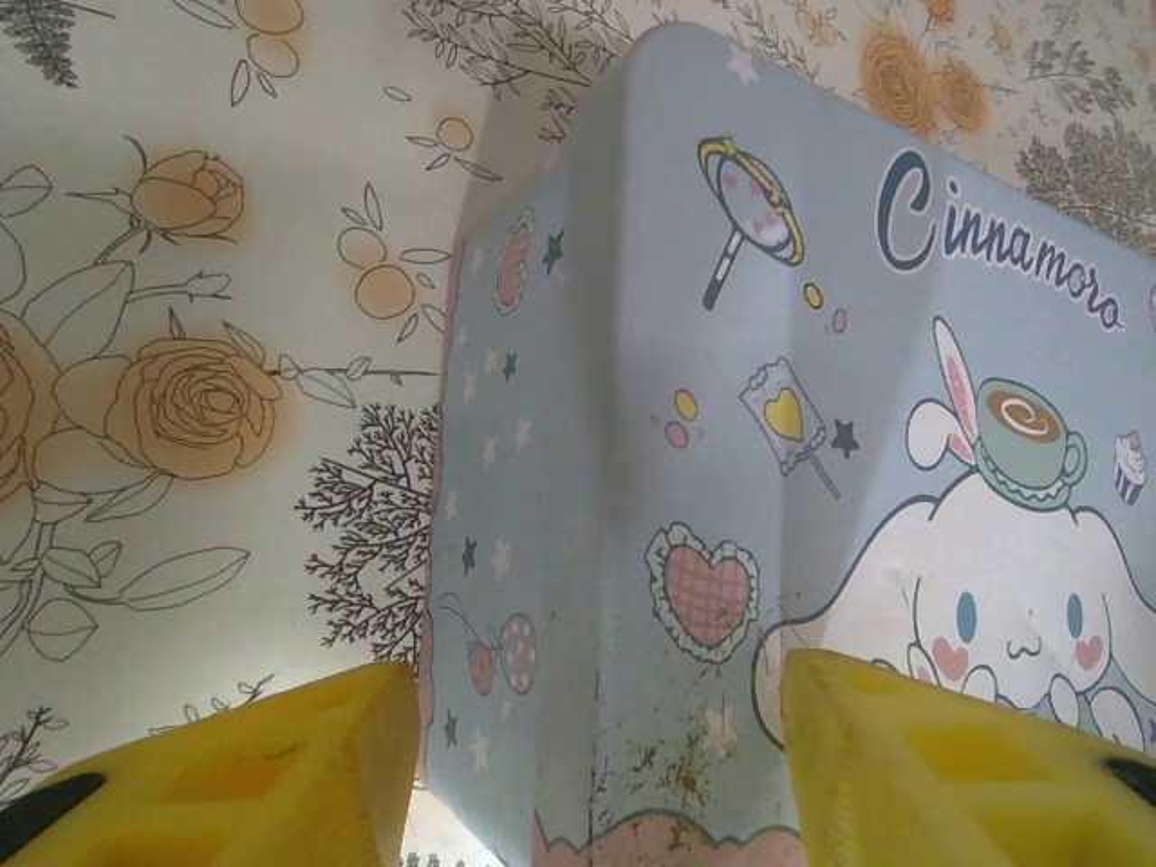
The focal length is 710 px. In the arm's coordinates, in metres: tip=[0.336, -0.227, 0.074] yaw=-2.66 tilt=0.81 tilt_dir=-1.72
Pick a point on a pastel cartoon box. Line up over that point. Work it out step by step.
Pastel cartoon box: at (797, 387)
Going straight down, the gripper lands at: (597, 692)
Error right in the picture ~ 0.026 m
Error up in the picture ~ 0.041 m
Picture right, in the arm's axes = (cos(yaw), sin(yaw)) = (cos(-2.66), sin(-2.66)) = (-0.886, -0.463)
Picture up, in the arm's axes = (-sin(yaw), cos(yaw)) = (0.463, -0.886)
Move = error right * picture right + error up * picture up = 0.026 * (-0.886, -0.463) + 0.041 * (0.463, -0.886) = (-0.004, -0.048) m
Target = tip + move = (0.336, -0.227) + (-0.004, -0.048) = (0.332, -0.275) m
Length of the move = sqrt((-0.004)**2 + (-0.048)**2) = 0.048 m
Lined up already (within 0.02 m)? 0.048 >= 0.02, so no
